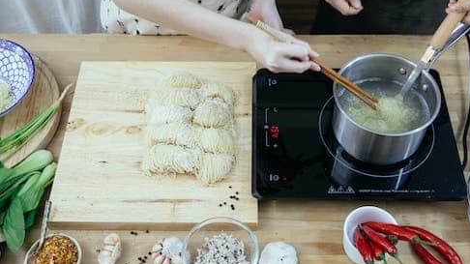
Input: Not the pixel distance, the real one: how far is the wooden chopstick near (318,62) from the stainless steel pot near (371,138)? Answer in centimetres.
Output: 13.3 cm
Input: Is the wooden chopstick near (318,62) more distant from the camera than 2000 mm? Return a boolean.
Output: False
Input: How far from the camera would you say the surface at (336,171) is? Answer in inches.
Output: 46.8 in
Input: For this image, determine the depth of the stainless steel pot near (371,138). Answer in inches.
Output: 44.9 in
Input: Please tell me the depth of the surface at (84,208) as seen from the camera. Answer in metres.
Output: 1.163 m
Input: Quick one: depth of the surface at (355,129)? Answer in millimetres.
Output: 1147 mm
